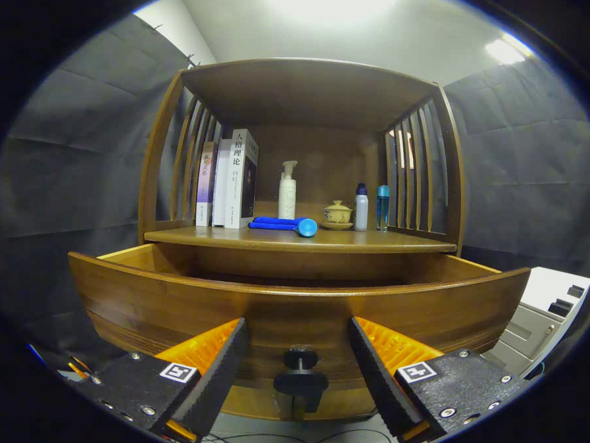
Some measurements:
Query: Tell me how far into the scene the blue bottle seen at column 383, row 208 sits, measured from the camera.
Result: 0.568 m.
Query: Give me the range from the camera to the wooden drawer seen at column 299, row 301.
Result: 0.138 m.
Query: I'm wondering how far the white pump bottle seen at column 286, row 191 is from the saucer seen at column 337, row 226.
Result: 0.165 m.
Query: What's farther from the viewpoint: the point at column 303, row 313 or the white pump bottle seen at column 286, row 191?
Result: The white pump bottle seen at column 286, row 191.
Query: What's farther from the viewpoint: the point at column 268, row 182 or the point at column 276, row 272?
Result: The point at column 268, row 182.
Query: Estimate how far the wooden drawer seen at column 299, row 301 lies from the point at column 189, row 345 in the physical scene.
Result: 0.080 m.
